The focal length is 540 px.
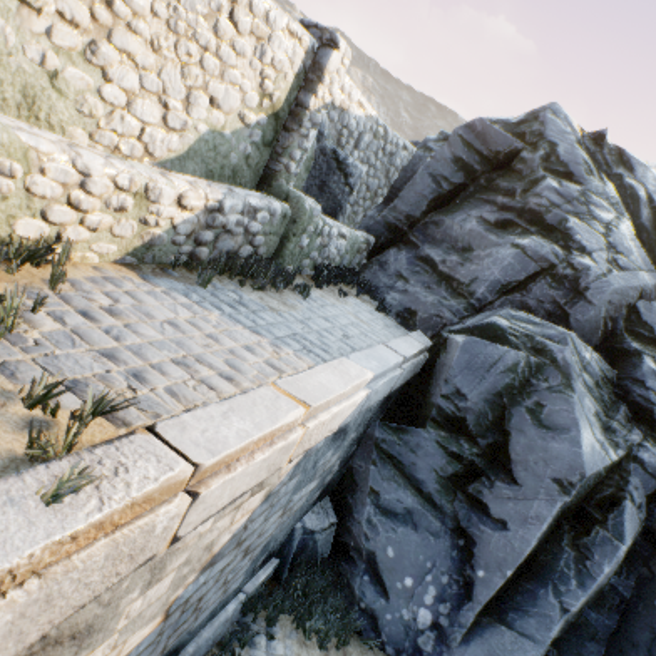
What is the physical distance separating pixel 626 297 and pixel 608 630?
191 inches

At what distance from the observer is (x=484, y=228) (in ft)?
32.3

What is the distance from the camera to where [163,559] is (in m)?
2.95

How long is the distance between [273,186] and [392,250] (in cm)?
417

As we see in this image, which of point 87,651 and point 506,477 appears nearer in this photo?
point 87,651

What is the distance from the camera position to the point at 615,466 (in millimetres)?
7430

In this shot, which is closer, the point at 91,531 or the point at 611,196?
the point at 91,531

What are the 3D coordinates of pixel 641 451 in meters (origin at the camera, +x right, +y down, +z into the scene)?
(4.33, 1.73, 7.41)

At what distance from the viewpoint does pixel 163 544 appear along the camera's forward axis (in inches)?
103

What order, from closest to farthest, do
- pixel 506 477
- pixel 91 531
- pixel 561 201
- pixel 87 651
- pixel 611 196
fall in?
pixel 91 531
pixel 87 651
pixel 506 477
pixel 561 201
pixel 611 196

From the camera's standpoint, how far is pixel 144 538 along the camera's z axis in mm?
2343

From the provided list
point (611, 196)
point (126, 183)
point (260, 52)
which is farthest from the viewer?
point (611, 196)

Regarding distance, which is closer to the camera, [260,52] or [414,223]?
[260,52]

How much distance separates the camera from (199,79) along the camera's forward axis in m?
6.17

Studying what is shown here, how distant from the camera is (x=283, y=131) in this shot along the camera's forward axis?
802 cm

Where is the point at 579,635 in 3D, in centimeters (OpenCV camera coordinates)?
(336, 411, 686)

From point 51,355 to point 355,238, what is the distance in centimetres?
798

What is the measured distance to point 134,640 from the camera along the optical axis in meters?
3.36

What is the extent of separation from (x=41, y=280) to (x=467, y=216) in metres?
8.16

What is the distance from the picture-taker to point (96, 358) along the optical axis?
11.1 ft

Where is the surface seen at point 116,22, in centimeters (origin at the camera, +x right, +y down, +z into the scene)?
(-186, -264, 495)

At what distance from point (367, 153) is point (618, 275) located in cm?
526

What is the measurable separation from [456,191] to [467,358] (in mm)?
4994
